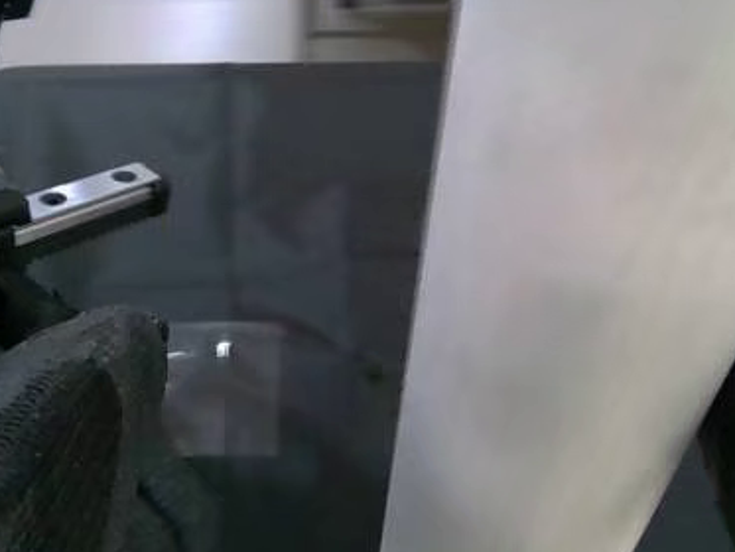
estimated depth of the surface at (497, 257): 0.07m
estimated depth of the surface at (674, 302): 0.07m
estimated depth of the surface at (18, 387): 0.07m
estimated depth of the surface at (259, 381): 0.31m
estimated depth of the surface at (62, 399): 0.08m
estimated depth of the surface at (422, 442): 0.09m
